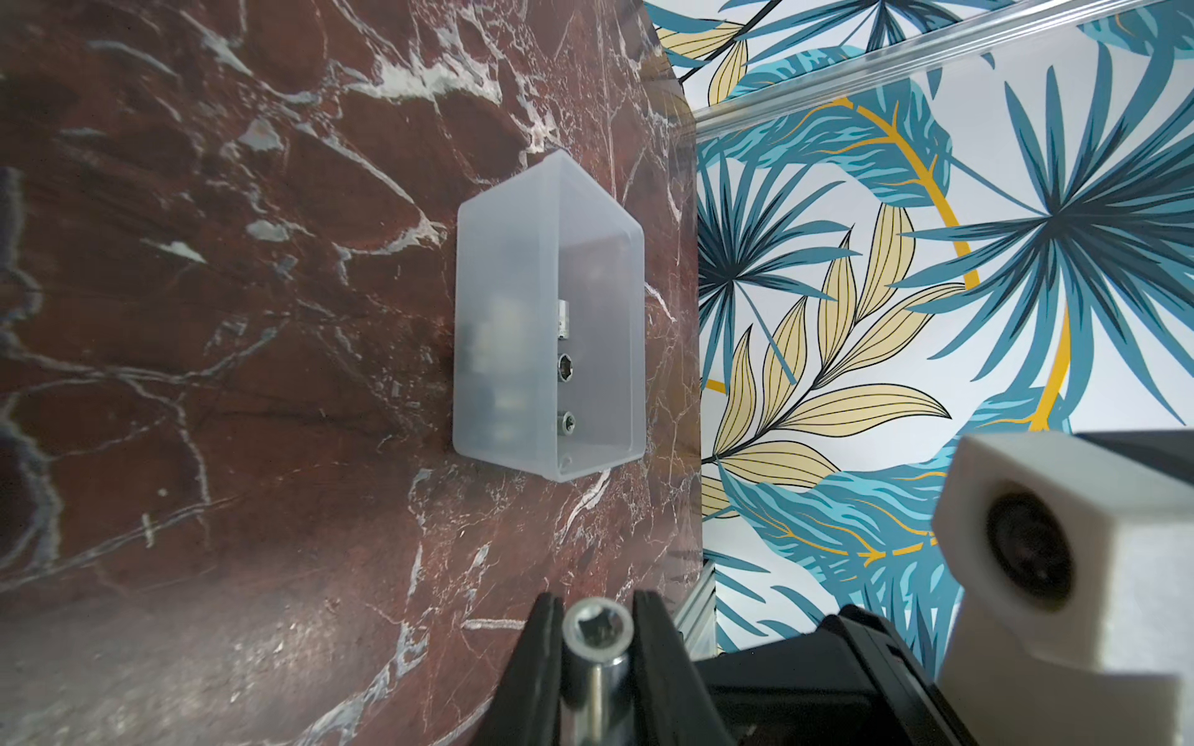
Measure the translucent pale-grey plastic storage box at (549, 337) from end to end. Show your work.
Actual span ≈ 13.8 cm
Opposite edges: (549, 155), (549, 478)
Span in pixels = 478 − 155 = 323 px
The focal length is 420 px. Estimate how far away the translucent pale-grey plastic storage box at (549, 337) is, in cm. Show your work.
Distance = focal length × actual span / span in pixels = 420 × 13.8 / 323 = 17.9 cm
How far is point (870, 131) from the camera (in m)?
0.65
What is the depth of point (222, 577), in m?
0.14
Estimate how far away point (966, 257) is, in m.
0.59
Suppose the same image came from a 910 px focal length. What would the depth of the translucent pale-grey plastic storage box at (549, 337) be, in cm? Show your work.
Distance = focal length × actual span / span in pixels = 910 × 13.8 / 323 = 38.9 cm
